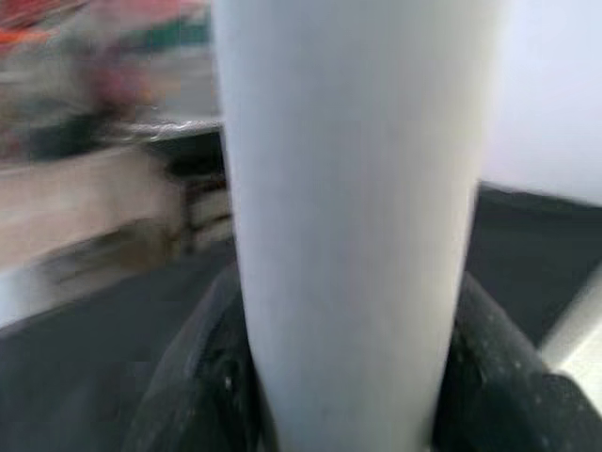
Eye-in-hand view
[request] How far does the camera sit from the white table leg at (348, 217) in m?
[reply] ~0.052 metres
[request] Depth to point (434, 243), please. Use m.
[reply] ~0.054 metres
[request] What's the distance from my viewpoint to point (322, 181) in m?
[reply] ~0.052 metres
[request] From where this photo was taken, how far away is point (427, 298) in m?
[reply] ~0.054 metres
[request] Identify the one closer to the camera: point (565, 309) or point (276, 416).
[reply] point (276, 416)
